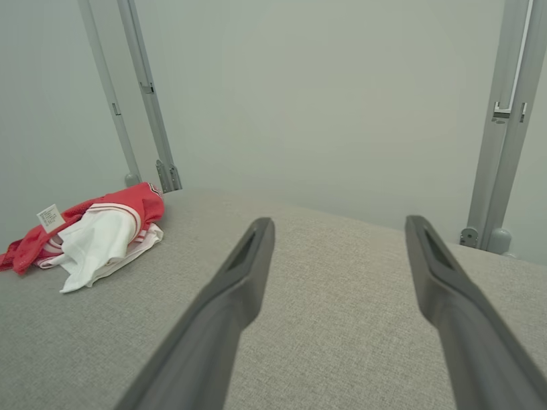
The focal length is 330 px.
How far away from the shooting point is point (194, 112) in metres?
1.030

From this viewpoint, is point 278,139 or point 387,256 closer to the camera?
point 387,256

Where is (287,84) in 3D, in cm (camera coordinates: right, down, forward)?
(3.5, -28.5, 78.3)

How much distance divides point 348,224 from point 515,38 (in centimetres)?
41.4

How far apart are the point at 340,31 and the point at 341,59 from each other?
5.4 centimetres

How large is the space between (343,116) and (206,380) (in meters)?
0.721

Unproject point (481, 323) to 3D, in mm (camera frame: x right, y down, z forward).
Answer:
(44, 26, 65)

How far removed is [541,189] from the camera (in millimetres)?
544

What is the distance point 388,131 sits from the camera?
0.674m

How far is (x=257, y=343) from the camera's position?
0.992ft

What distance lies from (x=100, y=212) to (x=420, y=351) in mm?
428

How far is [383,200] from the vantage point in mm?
748

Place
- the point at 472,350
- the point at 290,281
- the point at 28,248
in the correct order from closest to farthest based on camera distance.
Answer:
the point at 472,350
the point at 290,281
the point at 28,248

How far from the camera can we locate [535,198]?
0.557m

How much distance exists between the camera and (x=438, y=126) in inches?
23.79

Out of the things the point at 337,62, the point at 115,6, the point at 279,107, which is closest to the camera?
the point at 337,62

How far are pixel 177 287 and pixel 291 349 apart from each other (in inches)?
6.28

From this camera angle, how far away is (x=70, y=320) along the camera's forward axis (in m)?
0.373

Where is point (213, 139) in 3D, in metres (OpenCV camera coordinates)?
(-0.175, -0.196, 1.027)

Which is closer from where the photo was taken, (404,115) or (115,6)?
(404,115)

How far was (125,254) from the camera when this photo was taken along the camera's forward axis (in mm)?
425

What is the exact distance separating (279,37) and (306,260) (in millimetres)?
563

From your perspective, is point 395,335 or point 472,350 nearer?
point 472,350
